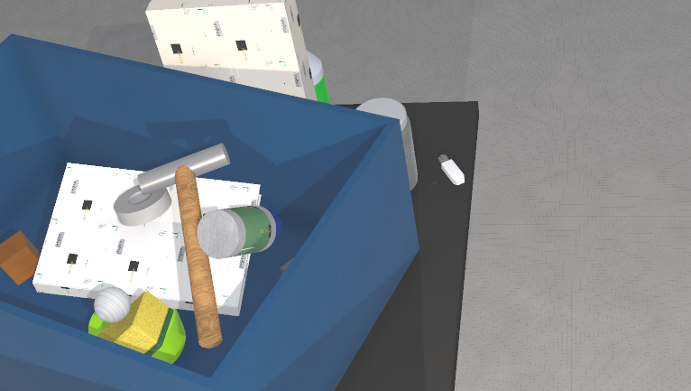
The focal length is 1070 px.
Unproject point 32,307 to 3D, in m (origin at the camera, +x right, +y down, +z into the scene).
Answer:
(-0.410, 0.147, 1.405)

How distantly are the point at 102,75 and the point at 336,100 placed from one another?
53.46 inches

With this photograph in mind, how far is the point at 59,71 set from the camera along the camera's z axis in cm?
147.3

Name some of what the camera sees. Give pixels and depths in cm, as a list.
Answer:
- cube (18,257): 130.2 cm
- book (135,252): 130.9 cm
- ball (112,304): 117.5 cm

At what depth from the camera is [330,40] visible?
2943 mm

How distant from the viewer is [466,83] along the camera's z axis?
2720 mm

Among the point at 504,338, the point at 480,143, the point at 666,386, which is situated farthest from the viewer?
the point at 480,143

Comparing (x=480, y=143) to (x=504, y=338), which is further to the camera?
(x=480, y=143)

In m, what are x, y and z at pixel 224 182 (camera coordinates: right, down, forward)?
(-0.154, -0.016, 1.361)

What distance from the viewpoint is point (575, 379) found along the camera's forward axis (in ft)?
6.697

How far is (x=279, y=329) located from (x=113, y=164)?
1.941 feet

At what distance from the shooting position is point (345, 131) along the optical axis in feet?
4.171

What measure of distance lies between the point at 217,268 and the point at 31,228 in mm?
364

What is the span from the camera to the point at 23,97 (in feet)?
4.983

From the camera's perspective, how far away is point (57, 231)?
1.321 metres

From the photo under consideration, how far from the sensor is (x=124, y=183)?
1.357 m

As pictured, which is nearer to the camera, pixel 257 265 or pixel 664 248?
pixel 257 265

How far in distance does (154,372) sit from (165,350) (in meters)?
0.255
